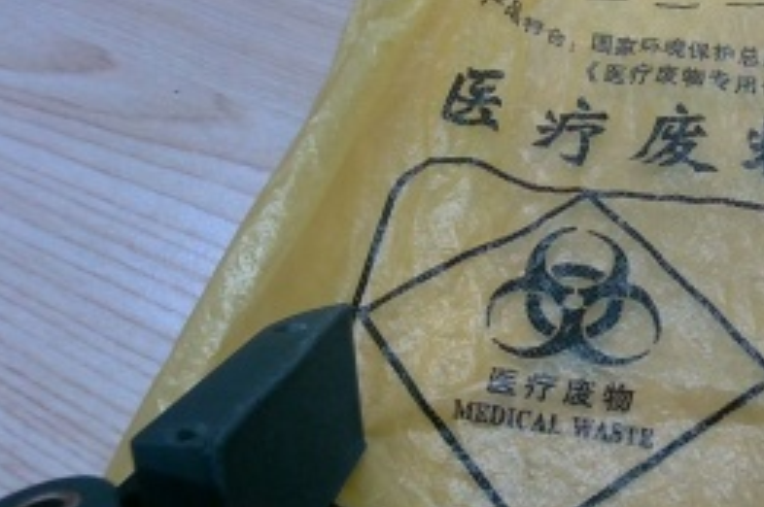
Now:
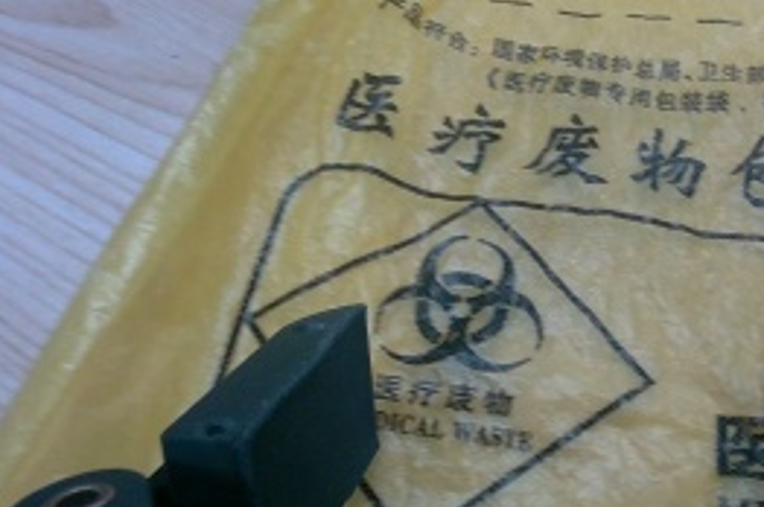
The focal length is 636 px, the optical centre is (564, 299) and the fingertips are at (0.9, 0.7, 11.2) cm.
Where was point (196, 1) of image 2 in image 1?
[193, 35]
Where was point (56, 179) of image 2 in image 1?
[66, 225]
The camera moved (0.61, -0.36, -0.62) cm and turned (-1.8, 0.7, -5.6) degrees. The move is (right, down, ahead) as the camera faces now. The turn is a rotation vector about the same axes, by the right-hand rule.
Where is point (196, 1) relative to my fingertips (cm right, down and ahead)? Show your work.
In image 1: (193, 35)
Lens distortion: small
Corrected for the turn = (193, 35) rotated by (1.8, -0.7, 5.6) degrees = (206, -27)
Shift in y = -27 − 1 = -28 px
Pixels from centre = -27 − 299 = -326 px
Depth = (focal length × move down − pixels from centre × move ahead) ÷ shift = (636 × (-0.36) − (-326) × (-0.62)) ÷ (-28) = (-228.96 − 202.12) ÷ (-28) = -431.08 ÷ (-28) = 15.4 cm
Right of the camera = (x − centre x) × depth ÷ focal length = (196 − 564) × 15.4 ÷ 636 = -8.9 cm
Down from the camera = (y − centre y) × depth ÷ focal length = (1 − 299) × 15.4 ÷ 636 = -7.2 cm
Offset = (right, down, depth) − fingertips = (-8.9, -7.2, 15.4) − (0.9, 0.7, 11.2) = (-9.8, -7.9, 4.2) cm
Between the fingers? no
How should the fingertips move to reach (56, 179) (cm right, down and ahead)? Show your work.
In image 1: (66, 225)
Lens distortion: small
Corrected for the turn = (66, 225) rotated by (1.8, -0.7, 5.6) degrees = (61, 154)
Shift in y = 154 − 179 = -25 px
Pixels from centre = 154 − 299 = -145 px
Depth = (focal length × move down − pixels from centre × move ahead) ÷ shift = (636 × (-0.36) − (-145) × (-0.62)) ÷ (-25) = (-228.96 − 89.9) ÷ (-25) = -318.86 ÷ (-25) = 12.8 cm
Right of the camera = (x − centre x) × depth ÷ focal length = (56 − 564) × 12.8 ÷ 636 = -10.2 cm
Down from the camera = (y − centre y) × depth ÷ focal length = (179 − 299) × 12.8 ÷ 636 = -2.4 cm
Offset = (right, down, depth) − fingertips = (-10.2, -2.4, 12.8) − (0.9, 0.7, 11.2) = (-11.1, -3.1, 1.6) cm
Between the fingers? no
